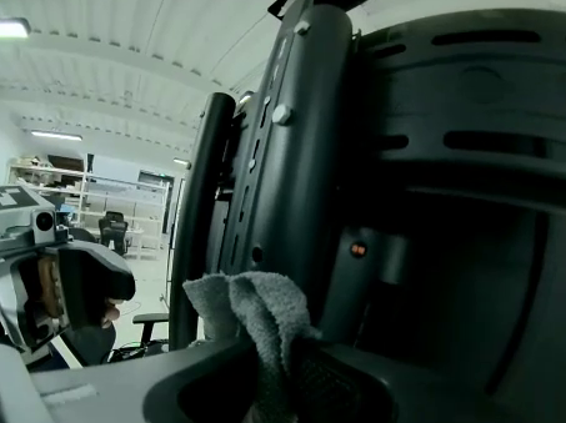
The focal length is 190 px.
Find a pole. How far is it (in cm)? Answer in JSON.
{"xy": [203, 211], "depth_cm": 26.8}
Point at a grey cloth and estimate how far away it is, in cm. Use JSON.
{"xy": [255, 310], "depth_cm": 10.1}
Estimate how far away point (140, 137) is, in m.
3.614
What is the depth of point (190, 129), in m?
3.136
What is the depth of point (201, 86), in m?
1.763
